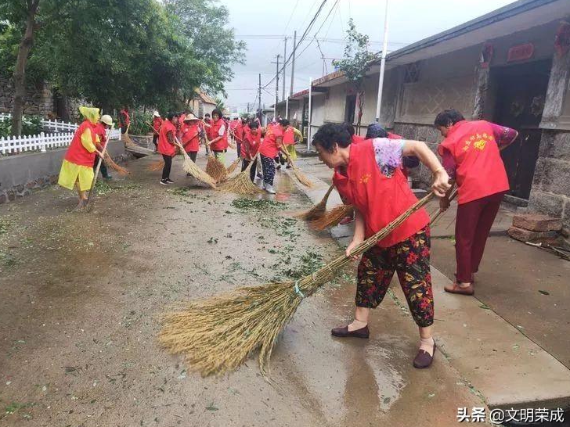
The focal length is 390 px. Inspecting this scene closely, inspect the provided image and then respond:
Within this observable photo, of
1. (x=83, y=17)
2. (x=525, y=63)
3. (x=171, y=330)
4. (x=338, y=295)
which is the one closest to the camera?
(x=171, y=330)

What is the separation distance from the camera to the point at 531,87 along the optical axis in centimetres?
571

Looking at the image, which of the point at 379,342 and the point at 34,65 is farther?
the point at 34,65

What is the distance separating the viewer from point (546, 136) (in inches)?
187

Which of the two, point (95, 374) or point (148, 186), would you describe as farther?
point (148, 186)

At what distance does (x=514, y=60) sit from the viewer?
5.72 meters

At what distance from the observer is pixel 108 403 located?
2066 mm

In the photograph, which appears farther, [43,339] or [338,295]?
[338,295]

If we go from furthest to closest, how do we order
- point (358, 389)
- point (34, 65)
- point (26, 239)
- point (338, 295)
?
1. point (34, 65)
2. point (26, 239)
3. point (338, 295)
4. point (358, 389)

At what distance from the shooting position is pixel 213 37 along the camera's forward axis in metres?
26.6

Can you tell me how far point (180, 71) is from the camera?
1280 centimetres

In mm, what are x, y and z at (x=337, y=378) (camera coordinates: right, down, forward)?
(316, 987, 2339)

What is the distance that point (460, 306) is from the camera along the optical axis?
10.4 ft

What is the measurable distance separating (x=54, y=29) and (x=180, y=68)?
495 cm

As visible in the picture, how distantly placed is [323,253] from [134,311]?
7.34ft

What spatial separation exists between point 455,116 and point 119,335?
123 inches

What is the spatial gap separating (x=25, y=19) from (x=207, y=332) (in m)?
8.84

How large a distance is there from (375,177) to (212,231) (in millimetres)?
3408

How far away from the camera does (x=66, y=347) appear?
2526 millimetres

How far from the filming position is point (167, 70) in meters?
12.7

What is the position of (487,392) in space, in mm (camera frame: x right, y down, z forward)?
(1136, 1004, 2196)

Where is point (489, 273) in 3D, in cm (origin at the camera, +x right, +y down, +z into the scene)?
(198, 58, 380)

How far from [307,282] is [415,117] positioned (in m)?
6.90
